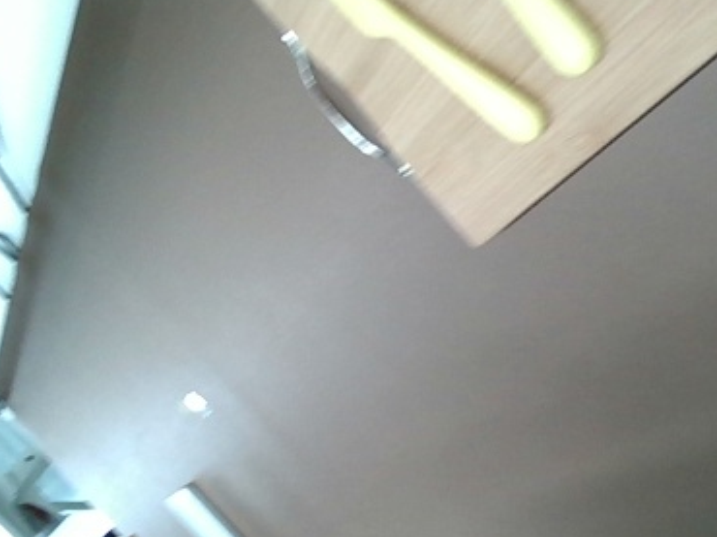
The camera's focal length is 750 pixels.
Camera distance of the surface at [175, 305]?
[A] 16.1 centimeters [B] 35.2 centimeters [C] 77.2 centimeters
C
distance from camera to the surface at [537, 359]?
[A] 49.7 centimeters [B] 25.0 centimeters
A
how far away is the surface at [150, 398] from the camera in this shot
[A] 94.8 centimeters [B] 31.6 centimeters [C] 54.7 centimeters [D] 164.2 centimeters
A
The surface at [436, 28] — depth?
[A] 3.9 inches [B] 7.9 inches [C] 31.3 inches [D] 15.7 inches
D
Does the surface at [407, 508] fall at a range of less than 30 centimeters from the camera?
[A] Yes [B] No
B
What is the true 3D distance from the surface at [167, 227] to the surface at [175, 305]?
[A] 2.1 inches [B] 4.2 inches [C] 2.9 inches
B
